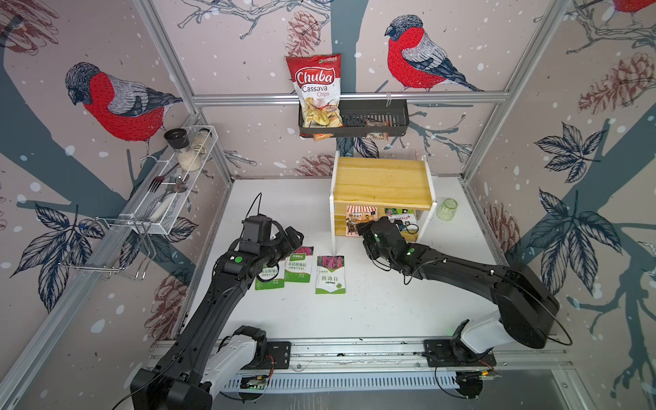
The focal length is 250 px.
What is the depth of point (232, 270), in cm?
51.8
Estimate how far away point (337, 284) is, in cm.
88.3
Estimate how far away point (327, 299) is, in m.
0.863
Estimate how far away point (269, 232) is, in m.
0.618
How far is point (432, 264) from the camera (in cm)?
57.3
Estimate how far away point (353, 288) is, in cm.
88.0
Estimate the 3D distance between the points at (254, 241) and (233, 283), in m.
0.106
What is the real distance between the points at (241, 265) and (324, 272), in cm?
43.8
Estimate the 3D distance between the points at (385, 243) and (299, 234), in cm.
26.3
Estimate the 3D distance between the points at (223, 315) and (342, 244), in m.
0.537
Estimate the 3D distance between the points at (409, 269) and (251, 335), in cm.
44.2
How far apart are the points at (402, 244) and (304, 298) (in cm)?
41.3
